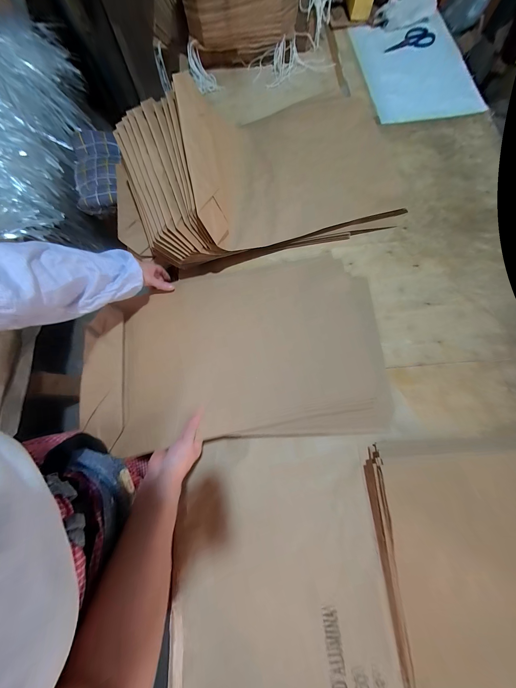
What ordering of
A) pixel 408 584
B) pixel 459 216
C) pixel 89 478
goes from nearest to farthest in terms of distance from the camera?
pixel 89 478 < pixel 408 584 < pixel 459 216

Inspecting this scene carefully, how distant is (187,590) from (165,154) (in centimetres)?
91.3

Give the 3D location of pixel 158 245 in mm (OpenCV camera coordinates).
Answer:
(-234, -230, 518)

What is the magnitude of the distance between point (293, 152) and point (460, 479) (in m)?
0.905

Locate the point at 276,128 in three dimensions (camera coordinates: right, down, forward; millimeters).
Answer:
(51, -609, 624)

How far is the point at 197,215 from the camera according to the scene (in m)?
0.458

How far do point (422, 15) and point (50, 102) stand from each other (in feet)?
5.372

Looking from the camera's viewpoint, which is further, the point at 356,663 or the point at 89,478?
the point at 356,663

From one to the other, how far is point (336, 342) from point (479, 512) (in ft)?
1.504

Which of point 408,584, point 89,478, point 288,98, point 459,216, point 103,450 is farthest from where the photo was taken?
point 288,98

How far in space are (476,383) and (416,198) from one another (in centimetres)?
53.2

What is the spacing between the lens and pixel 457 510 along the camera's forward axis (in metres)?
0.475

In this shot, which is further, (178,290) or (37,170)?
(37,170)

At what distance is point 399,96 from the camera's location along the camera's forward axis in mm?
774

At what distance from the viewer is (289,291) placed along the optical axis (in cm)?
54.9

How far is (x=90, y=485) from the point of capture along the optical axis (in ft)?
1.057

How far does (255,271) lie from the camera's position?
571mm

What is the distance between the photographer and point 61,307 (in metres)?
0.386

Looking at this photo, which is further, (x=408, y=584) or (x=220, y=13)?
(x=220, y=13)

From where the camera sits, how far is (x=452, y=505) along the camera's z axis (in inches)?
18.95

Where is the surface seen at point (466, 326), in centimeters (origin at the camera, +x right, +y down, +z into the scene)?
(51.8, -4.3, 54.8)

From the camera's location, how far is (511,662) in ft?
1.235

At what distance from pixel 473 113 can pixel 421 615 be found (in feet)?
4.524
